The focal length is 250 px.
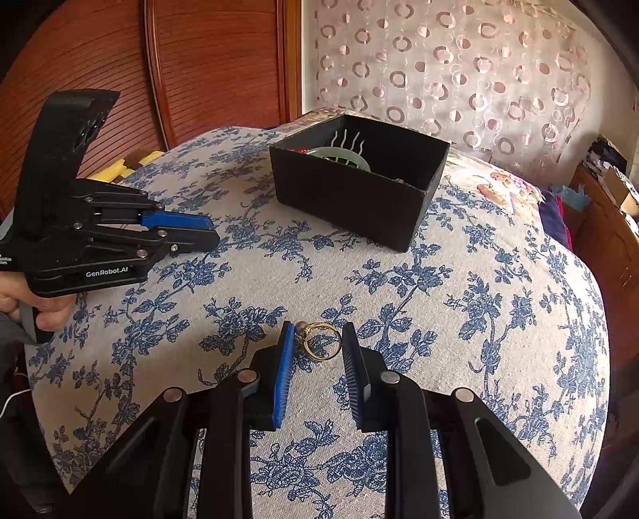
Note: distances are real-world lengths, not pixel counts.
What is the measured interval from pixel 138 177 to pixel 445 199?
0.427 m

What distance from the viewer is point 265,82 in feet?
3.107

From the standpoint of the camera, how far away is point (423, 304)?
151mm

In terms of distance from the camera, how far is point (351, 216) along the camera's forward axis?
0.183 metres

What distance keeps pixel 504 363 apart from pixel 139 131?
1059 millimetres

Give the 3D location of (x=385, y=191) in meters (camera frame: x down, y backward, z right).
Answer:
(-0.050, -0.150, 0.044)

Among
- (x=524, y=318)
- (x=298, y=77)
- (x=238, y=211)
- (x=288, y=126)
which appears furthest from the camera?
(x=298, y=77)

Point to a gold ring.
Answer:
(322, 341)

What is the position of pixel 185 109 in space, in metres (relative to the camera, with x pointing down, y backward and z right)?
(-0.612, -0.690, -0.509)

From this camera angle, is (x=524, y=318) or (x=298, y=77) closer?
(x=524, y=318)

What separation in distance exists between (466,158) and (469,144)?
801mm

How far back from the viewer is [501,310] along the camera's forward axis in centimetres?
14.4

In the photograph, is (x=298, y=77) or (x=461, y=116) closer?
(x=461, y=116)

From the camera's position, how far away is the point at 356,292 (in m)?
0.158

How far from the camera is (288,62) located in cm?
97.4

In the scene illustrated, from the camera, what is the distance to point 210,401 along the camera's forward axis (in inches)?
2.72

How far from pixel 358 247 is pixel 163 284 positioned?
6.00 inches

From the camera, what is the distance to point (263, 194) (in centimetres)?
23.2
